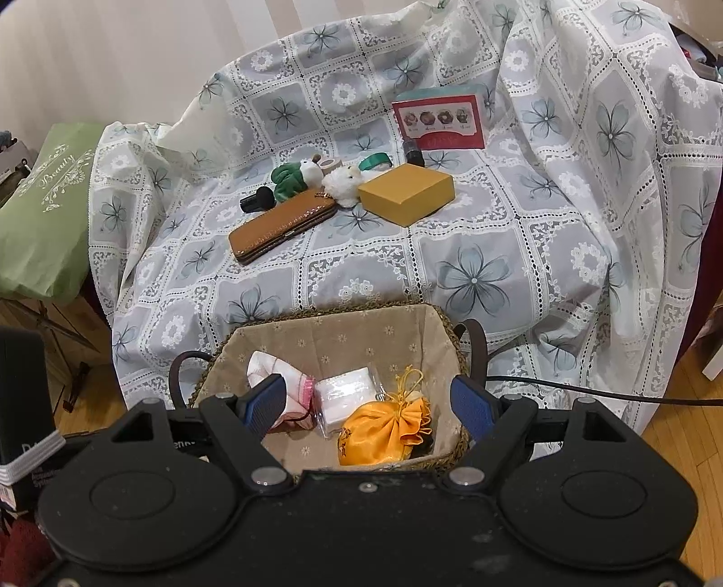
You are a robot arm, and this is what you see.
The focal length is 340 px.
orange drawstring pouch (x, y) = (382, 430)
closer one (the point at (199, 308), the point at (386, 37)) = the point at (199, 308)
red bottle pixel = not in frame
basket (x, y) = (445, 324)
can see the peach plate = false
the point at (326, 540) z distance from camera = 4.2cm
